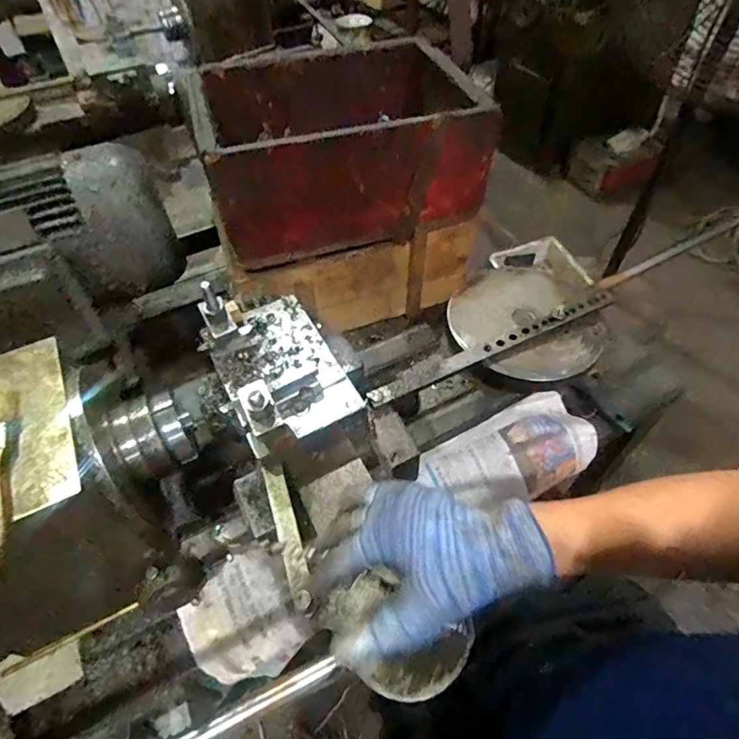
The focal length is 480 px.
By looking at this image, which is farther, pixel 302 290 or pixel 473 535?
pixel 302 290

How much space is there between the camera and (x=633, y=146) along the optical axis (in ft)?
7.277

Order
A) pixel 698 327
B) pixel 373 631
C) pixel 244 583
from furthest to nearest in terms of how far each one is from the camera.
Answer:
pixel 698 327 → pixel 244 583 → pixel 373 631

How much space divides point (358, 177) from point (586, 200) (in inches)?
78.90

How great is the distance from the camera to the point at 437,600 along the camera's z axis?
27.1 centimetres

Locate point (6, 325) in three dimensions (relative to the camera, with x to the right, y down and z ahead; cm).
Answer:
(-40.2, -4.9, 53.4)

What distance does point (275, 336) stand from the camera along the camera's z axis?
522 mm

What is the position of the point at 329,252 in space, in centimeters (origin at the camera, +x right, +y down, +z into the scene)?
(-5.4, -15.8, 64.5)

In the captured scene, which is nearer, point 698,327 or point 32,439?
point 32,439

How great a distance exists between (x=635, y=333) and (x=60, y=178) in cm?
174.5

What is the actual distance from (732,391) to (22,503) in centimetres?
191.0

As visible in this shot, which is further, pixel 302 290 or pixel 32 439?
pixel 302 290

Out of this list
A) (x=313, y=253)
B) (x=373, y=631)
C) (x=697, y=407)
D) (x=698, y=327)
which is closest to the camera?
(x=373, y=631)

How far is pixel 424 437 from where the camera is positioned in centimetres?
52.3

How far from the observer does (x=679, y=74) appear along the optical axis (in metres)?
2.233

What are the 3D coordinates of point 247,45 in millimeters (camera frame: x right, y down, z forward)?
(-285, -755, 1118)

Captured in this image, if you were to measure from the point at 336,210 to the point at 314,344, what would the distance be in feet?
0.629

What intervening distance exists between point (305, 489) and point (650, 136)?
97.65 inches

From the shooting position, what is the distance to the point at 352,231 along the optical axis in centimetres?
63.4

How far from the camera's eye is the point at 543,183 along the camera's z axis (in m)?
2.249

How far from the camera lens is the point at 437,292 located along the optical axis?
789 millimetres

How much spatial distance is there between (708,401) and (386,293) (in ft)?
4.508

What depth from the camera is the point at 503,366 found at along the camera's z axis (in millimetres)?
553
